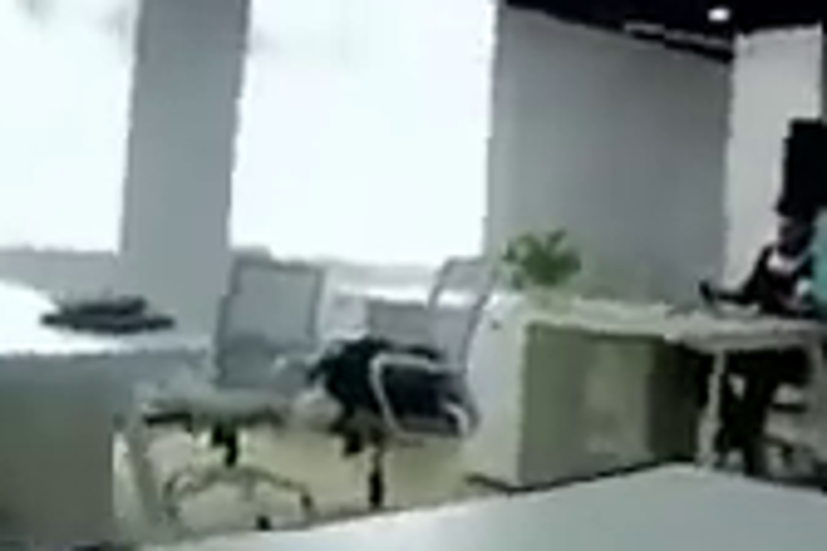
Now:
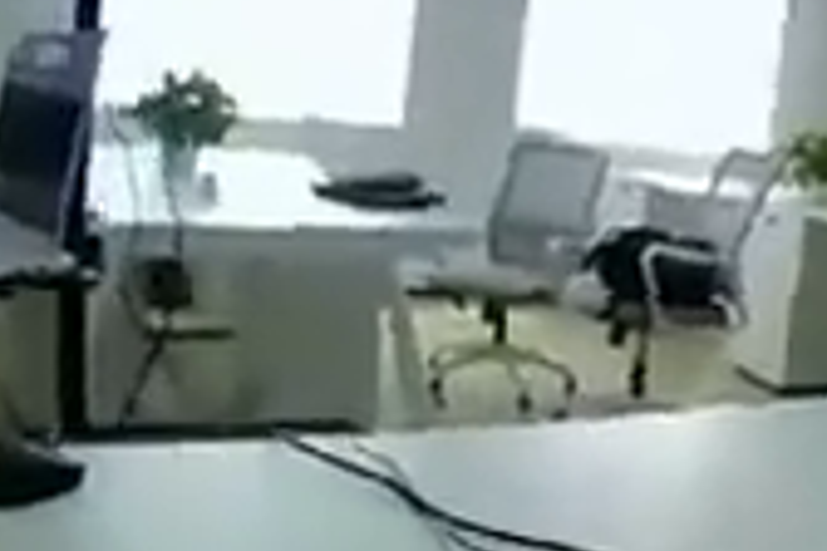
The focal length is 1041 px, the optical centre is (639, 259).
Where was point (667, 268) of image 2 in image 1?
[395, 377]
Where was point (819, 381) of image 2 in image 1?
[556, 477]
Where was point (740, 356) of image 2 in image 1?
[473, 461]
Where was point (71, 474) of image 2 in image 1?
out of view
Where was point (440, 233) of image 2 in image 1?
[171, 355]
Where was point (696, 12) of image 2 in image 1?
[404, 125]
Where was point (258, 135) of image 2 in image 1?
out of view
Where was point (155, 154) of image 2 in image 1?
out of view
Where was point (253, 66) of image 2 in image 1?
out of view
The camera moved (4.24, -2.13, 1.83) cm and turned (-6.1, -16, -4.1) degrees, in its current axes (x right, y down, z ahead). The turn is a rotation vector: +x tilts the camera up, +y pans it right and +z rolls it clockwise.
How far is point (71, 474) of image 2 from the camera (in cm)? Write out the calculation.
Same point in image 1: out of view, so can't triangulate
Depth by eye ≈ 70.5 cm
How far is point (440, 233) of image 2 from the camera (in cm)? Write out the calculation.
Same point in image 1: (171, 355)
Lens distortion: too large to triangulate
Depth by eye ≈ 258.7 cm
